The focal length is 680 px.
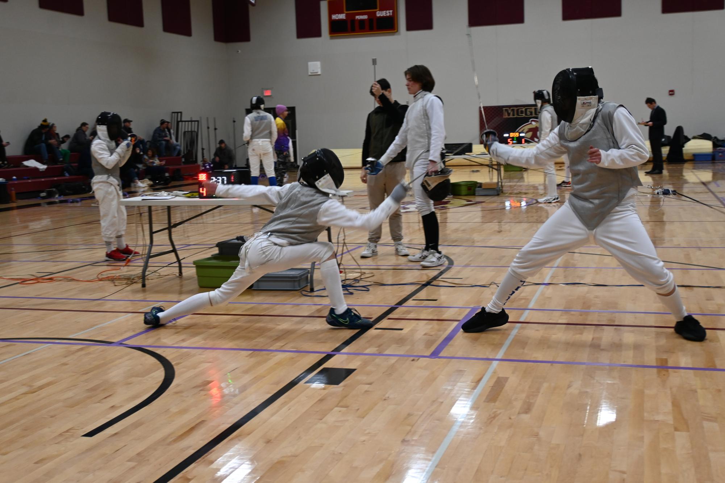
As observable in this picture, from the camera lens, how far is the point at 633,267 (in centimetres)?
333

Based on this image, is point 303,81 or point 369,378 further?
point 303,81

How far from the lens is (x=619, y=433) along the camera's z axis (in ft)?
8.18

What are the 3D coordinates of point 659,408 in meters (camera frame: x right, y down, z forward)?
(1.17, 0.66, 2.69)

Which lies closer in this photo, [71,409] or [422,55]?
[71,409]

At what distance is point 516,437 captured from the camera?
2.50 m

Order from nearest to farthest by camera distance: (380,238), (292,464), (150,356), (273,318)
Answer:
(292,464)
(150,356)
(273,318)
(380,238)

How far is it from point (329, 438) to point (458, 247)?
4.14m

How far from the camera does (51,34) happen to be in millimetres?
15117

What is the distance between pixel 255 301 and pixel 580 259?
2777 millimetres

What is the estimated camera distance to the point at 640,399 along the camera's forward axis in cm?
279

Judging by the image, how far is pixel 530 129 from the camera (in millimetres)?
17281

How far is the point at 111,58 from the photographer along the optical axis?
16.8 meters

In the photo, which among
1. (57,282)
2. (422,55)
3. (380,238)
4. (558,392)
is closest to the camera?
(558,392)

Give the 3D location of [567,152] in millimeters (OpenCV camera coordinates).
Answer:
(1074, -465, 3580)

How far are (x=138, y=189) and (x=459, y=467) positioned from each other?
13179 mm

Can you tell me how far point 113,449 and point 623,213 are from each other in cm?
251

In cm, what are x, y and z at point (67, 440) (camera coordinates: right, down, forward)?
(-115, 77, 265)

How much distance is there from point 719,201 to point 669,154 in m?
8.30

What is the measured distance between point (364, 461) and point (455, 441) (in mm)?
353

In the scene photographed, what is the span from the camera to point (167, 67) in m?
18.7

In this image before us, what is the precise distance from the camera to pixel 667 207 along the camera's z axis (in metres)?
8.75

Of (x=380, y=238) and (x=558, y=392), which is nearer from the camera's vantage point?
(x=558, y=392)
